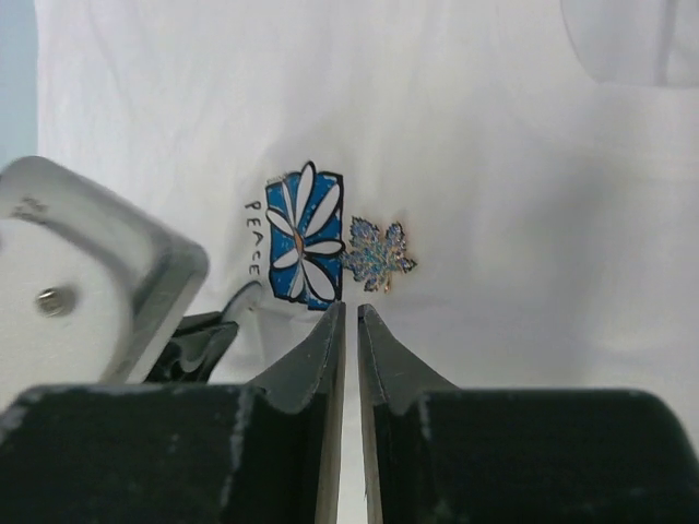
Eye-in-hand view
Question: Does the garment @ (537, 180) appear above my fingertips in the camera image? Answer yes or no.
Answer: Yes.

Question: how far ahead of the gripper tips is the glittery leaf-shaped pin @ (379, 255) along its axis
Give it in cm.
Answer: Approximately 5.7 cm.

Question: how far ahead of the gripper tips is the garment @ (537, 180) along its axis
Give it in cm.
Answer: Approximately 5.1 cm.

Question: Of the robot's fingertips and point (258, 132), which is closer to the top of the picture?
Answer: Point (258, 132) is closer to the top edge than the robot's fingertips.

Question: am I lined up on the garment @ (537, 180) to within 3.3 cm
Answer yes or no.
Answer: no

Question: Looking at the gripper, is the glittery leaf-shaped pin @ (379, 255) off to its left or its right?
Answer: That's right.

